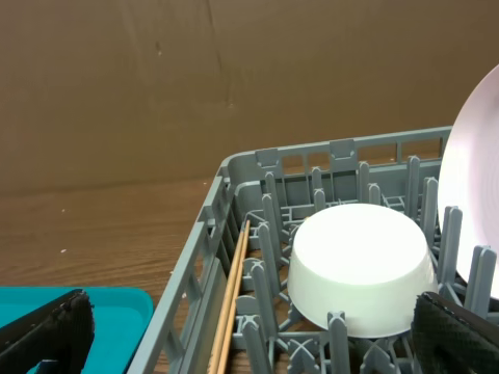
Tell me whether the wooden stick at (239, 274) sits left of the fingers.
=> yes
In gripper-forward terms, how far away is the wooden stick at (239, 274) from the tips? Report lengths in inches.
=> About 8.4 in.
